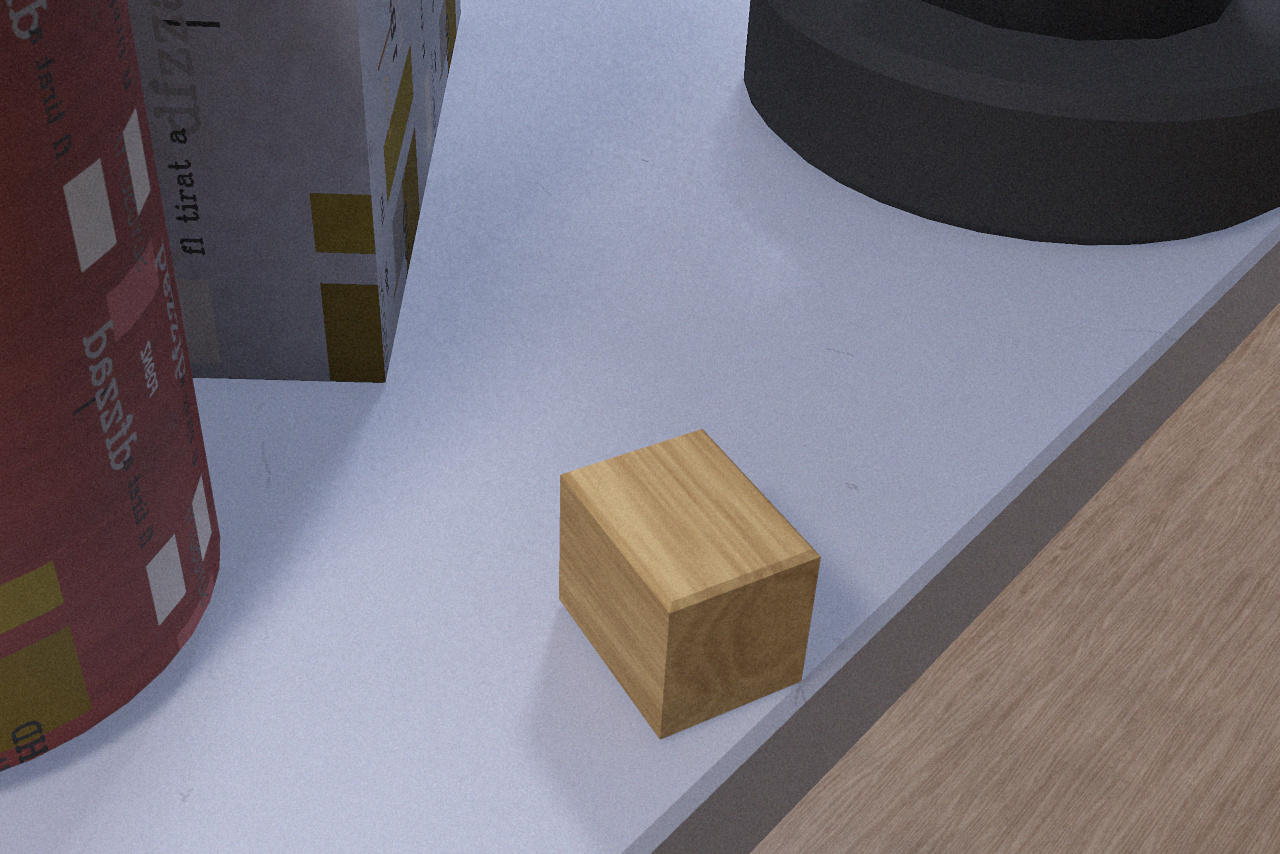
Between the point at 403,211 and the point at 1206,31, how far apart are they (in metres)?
0.176

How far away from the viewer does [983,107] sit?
30.7 cm

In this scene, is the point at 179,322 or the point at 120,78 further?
the point at 179,322

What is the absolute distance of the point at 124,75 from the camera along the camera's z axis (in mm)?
177

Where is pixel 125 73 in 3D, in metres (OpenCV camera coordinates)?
(-0.060, -0.041, 0.177)

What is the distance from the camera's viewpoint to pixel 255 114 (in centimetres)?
24.3

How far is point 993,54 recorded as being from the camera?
1.035ft

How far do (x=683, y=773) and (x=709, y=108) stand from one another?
20.1 centimetres

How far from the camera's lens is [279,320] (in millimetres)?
267

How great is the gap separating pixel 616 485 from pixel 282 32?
8.8cm

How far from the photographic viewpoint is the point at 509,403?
0.898 ft

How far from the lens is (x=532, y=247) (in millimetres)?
315

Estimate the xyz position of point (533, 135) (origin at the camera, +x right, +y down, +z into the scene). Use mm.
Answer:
(-25, -67, 354)

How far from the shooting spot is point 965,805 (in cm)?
134.8

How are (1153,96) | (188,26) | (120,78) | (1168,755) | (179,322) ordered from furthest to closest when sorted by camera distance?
(1168,755), (1153,96), (188,26), (179,322), (120,78)

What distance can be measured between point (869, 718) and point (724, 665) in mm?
51

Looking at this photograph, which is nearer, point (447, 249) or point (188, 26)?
point (188, 26)

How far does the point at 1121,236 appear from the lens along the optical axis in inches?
12.58

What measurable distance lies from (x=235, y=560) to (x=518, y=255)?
0.100 metres

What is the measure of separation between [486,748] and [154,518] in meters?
0.055

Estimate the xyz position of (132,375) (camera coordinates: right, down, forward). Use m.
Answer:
(-0.062, -0.006, 0.188)

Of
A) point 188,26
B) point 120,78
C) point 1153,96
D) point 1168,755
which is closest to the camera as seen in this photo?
point 120,78

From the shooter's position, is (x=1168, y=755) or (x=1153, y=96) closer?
(x=1153, y=96)
